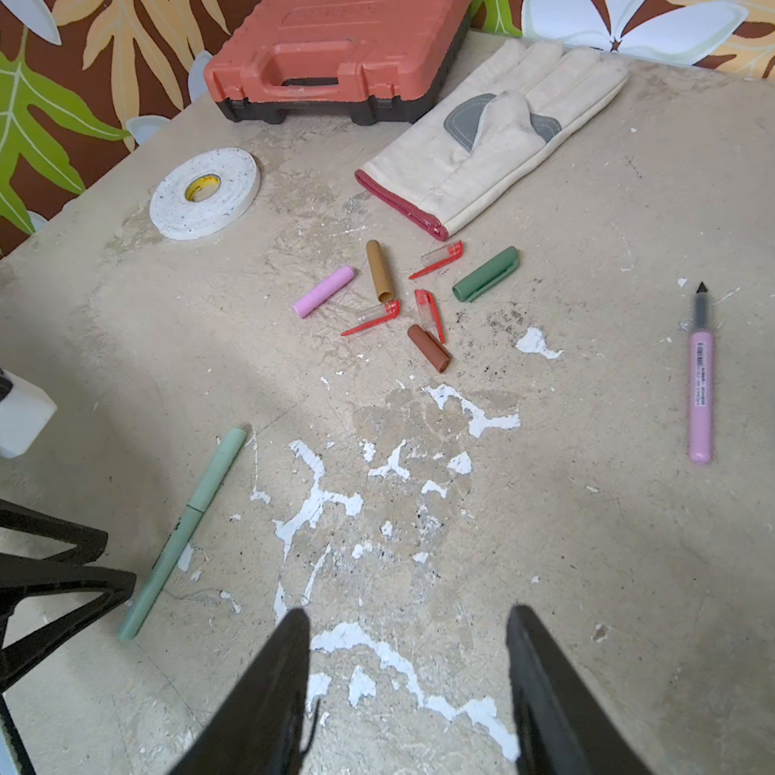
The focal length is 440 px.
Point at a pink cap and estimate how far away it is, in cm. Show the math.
Location: (342, 276)
Edge pixels: (296, 312), (351, 269)
Size in pixels = √((351 − 296)² + (312 − 269)²) = 70 px
True size ≈ 5.7 cm
Distance = focal length × true size / size in pixels = 440 × 5.7 / 70 = 35.8 cm
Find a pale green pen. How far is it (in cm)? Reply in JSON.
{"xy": [230, 445], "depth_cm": 30.9}
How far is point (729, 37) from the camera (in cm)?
41.0
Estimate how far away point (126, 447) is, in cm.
34.0
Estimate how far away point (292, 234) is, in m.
0.41
